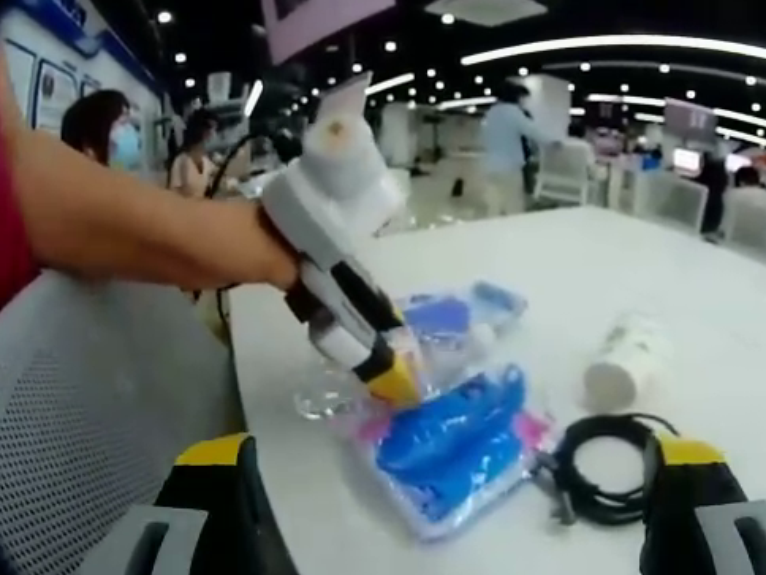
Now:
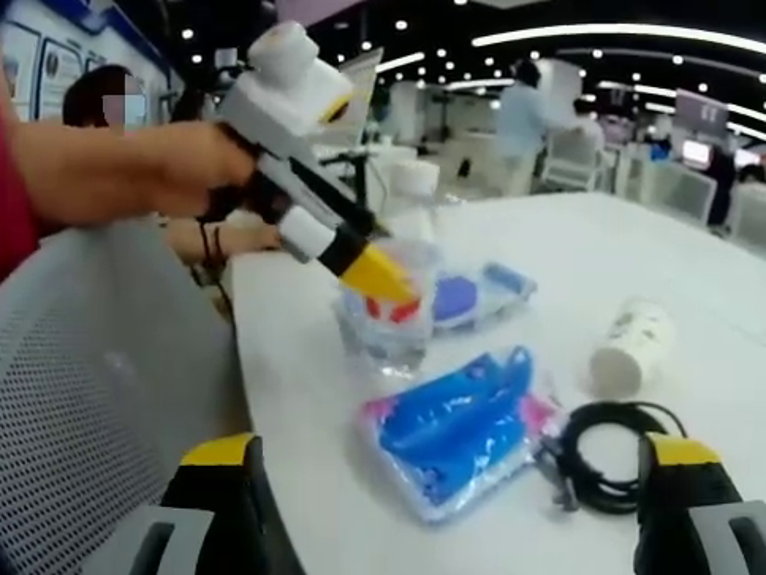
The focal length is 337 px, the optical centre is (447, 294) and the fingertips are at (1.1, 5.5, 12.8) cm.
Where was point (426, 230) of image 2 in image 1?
[420, 254]
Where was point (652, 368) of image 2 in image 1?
[647, 379]
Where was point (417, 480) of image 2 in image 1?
[414, 499]
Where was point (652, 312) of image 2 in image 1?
[646, 325]
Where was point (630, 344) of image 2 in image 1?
[624, 357]
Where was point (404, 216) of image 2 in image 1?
[400, 240]
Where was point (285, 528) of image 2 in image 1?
[285, 544]
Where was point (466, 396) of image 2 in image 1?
[461, 416]
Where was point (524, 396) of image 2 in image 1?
[519, 414]
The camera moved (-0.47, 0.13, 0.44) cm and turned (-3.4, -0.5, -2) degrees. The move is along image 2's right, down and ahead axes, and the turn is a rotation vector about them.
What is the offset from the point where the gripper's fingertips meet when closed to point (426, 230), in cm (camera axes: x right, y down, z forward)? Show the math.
Same point in image 1: (420, 254)
Lens distortion: small
Corrected for the turn = (420, 254) rotated by (3.4, 0.5, 2) degrees = (425, 233)
Disparity in y = 233 - 230 = 3 px, too small to triangulate
Depth by eye ≈ 22.5 cm
Right of the camera = (x - centre x) × depth / focal length = (426 - 447) × 22.5 / 337 = -1.4 cm
Down from the camera = (y - centre y) × depth / focal length = (230 - 294) × 22.5 / 337 = -4.3 cm
From the fingertips = (right, down, depth) - fingertips = (-1.4, -4.3, 22.5) - (1.1, 5.5, 12.8) = (-2.5, -9.8, 9.7) cm
Between the fingers? no
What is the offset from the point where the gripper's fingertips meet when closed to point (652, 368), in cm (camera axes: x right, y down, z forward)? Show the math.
Same point in image 1: (647, 379)
Lens distortion: too large to triangulate
Depth by eye ≈ 23.5 cm
Right of the camera ≈ 16.9 cm
Down from the camera ≈ 6.1 cm
From the fingertips = (right, down, depth) - fingertips = (16.9, 6.1, 23.5) - (1.1, 5.5, 12.8) = (15.8, 0.6, 10.7) cm
Between the fingers? no
